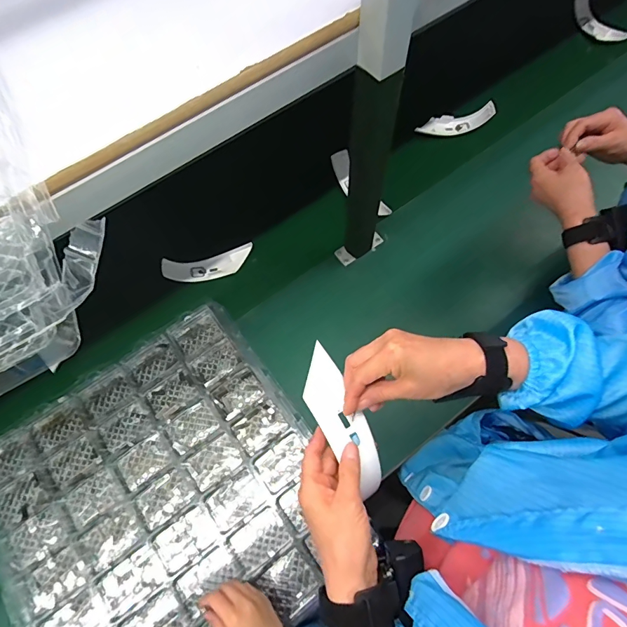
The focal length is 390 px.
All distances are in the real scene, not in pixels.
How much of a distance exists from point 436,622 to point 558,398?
0.22 metres

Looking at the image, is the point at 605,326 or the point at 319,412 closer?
the point at 319,412

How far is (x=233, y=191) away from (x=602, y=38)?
1.08 m

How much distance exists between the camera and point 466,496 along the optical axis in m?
0.34

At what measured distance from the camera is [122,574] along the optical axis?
609mm

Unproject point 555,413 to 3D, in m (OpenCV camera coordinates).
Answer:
(0.235, 0.097, 0.382)

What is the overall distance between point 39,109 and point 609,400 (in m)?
0.61

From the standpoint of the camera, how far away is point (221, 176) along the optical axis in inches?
33.42

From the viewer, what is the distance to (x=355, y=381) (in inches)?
14.75

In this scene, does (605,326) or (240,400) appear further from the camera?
(240,400)

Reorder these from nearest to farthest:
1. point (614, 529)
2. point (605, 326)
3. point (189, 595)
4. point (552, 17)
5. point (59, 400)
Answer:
point (614, 529), point (605, 326), point (189, 595), point (59, 400), point (552, 17)

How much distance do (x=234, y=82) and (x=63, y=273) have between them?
0.25m

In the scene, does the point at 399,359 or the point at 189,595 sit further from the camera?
the point at 189,595

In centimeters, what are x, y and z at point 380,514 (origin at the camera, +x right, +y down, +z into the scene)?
(19.2, 57.5, 112.6)

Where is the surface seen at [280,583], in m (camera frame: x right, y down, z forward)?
(-0.051, 0.410, 0.597)

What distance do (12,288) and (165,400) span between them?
45.3 cm

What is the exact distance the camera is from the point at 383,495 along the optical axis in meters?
1.14

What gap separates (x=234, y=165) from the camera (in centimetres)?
85.2

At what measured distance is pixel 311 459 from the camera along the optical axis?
39.4cm

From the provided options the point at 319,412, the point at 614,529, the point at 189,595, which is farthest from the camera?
the point at 189,595

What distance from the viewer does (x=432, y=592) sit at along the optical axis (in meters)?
0.28

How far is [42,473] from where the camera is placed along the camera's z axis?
0.66 meters
